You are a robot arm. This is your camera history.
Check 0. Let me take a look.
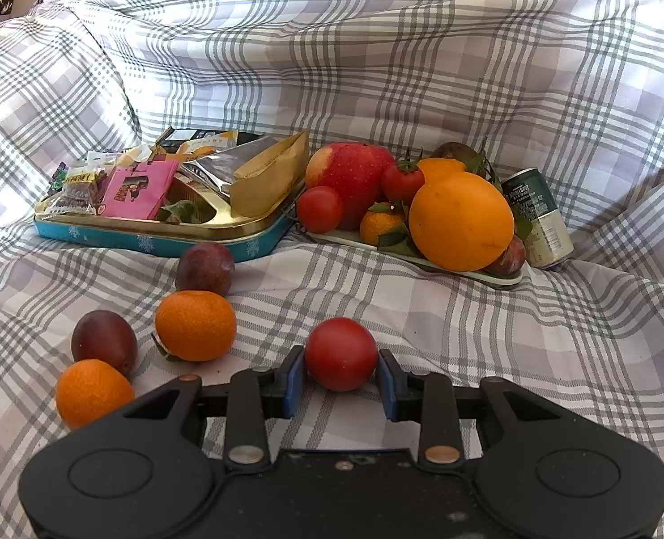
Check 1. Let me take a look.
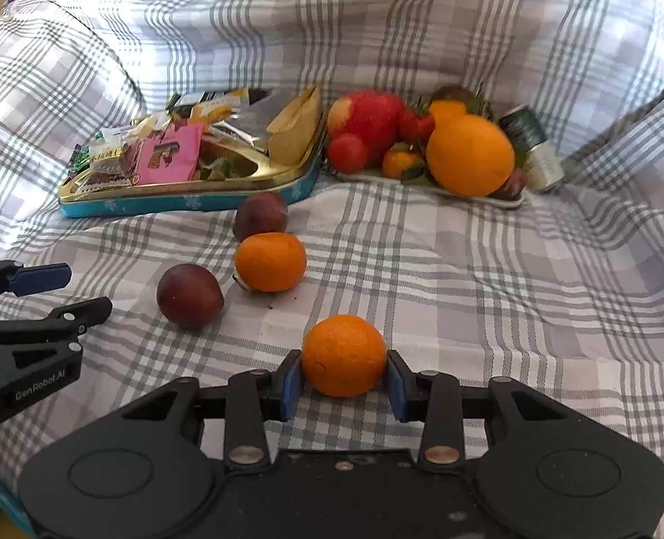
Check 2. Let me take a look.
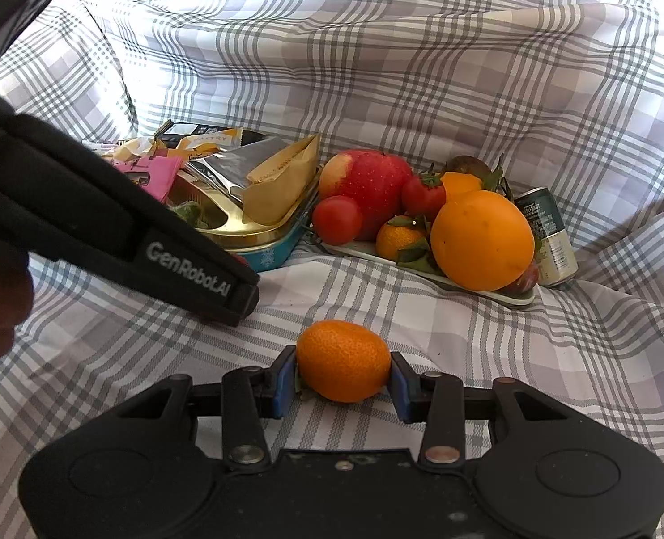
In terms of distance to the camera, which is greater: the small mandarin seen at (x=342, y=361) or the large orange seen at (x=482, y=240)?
The large orange.
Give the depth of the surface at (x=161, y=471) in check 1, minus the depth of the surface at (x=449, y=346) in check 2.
-13.4 centimeters.
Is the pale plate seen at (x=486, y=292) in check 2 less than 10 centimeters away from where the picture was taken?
No.
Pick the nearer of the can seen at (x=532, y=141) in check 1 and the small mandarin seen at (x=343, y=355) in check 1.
The small mandarin.
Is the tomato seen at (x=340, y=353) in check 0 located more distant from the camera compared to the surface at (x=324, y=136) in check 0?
No.
